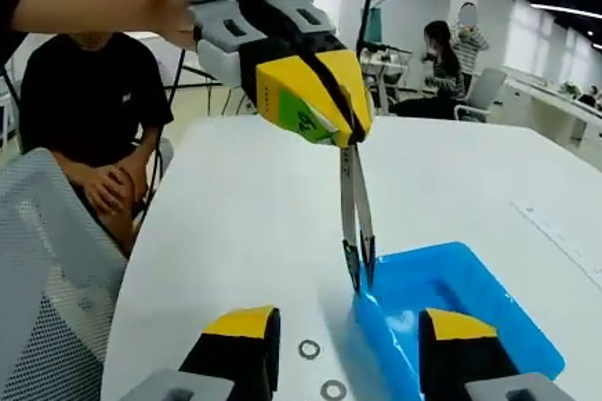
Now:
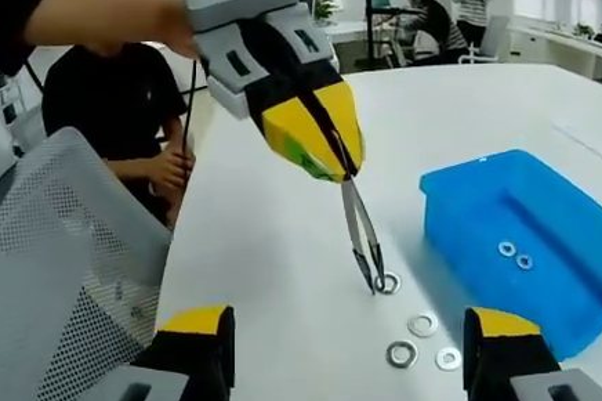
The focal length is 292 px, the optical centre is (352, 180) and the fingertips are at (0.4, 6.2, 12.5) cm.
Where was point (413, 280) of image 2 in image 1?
[332, 351]
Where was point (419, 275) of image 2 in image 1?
[338, 348]
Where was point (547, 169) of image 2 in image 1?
[479, 264]
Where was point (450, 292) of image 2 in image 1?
[365, 367]
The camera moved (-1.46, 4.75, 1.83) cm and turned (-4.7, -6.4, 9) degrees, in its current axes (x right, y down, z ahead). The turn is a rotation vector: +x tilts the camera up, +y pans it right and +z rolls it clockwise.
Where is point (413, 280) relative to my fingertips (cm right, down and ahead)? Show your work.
In image 1: (332, 351)
Lens distortion: too large to triangulate
Estimated depth ≈ 20.1 cm
Right of the camera ≈ 4.5 cm
Down from the camera ≈ 7.3 cm
From the fingertips = (right, down, depth) - fingertips = (4.5, 7.3, 20.1) - (0.4, 6.2, 12.5) = (4.1, 1.1, 7.6) cm
Between the fingers? no
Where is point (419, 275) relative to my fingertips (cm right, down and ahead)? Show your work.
In image 1: (338, 348)
Lens distortion: too large to triangulate
Estimated depth ≈ 20.4 cm
Right of the camera ≈ 4.9 cm
Down from the camera ≈ 7.1 cm
From the fingertips = (right, down, depth) - fingertips = (4.9, 7.1, 20.4) - (0.4, 6.2, 12.5) = (4.5, 0.9, 7.9) cm
Between the fingers? no
